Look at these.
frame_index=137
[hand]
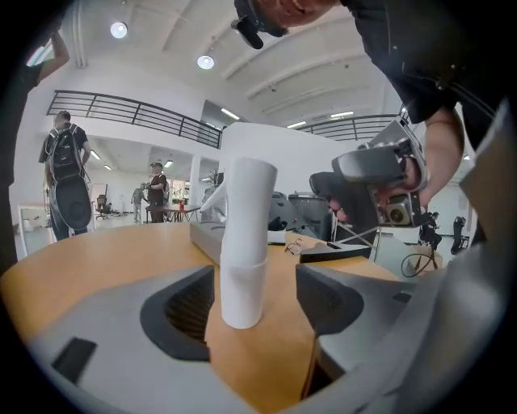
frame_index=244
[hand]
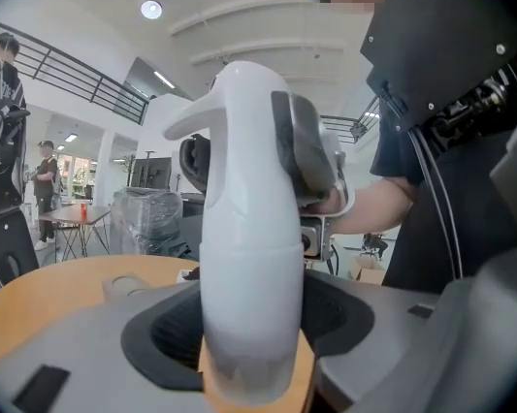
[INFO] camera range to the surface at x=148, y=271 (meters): 0.7
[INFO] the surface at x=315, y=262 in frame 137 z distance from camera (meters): 0.4
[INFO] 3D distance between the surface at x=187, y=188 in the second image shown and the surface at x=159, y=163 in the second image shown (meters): 1.0
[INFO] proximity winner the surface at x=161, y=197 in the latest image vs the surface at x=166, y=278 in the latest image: surface at x=166, y=278 in the latest image
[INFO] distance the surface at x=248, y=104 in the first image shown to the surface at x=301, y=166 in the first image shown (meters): 6.6
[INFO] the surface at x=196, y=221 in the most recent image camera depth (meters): 1.3
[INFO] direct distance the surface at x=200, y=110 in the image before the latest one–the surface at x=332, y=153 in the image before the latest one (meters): 5.9
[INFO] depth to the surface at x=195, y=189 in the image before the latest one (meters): 4.9
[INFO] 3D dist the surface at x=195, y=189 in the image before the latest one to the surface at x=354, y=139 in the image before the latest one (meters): 6.9
